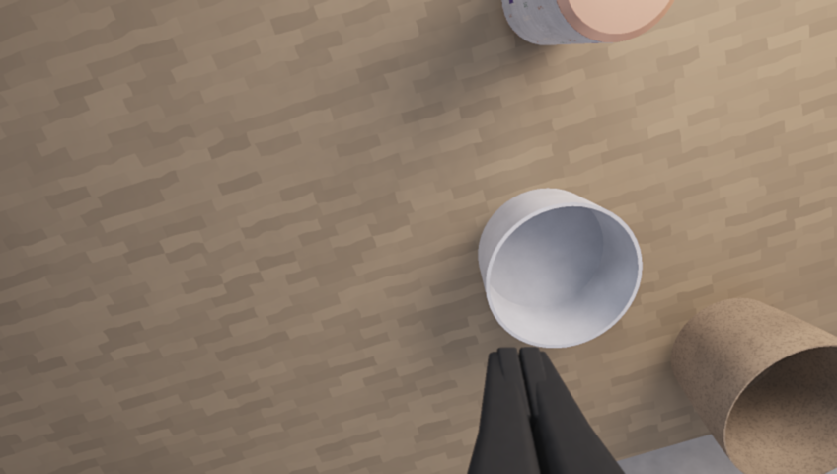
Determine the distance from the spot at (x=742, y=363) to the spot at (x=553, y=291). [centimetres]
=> 14.6 centimetres.
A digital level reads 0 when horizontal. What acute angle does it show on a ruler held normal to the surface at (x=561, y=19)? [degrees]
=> 1°.
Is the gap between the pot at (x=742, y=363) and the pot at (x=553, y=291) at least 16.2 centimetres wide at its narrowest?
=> No.
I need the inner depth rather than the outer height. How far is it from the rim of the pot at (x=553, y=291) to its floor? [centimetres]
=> 5.3 centimetres.
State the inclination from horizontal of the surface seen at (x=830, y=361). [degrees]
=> 83°.
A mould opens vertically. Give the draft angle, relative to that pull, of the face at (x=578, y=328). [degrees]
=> 4°.
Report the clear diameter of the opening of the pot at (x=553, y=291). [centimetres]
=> 11.1 centimetres.
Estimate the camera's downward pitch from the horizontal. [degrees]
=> 70°.
